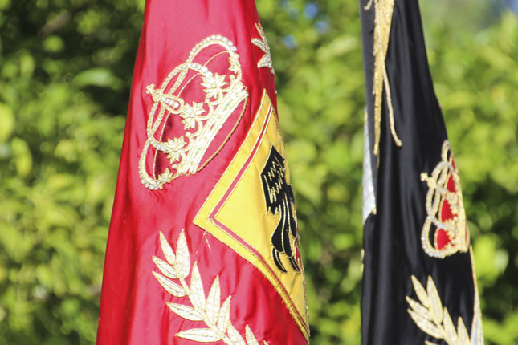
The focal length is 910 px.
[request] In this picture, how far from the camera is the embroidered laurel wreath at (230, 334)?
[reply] 105.1 cm.
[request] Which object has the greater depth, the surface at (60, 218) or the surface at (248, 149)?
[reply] The surface at (60, 218).
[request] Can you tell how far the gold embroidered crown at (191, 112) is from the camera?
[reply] 107.4 cm.
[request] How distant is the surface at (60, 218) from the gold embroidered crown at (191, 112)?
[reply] 46.6 cm.
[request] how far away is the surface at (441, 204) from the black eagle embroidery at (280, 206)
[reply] 25.3 cm.
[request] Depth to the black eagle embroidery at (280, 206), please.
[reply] 111.6 cm.
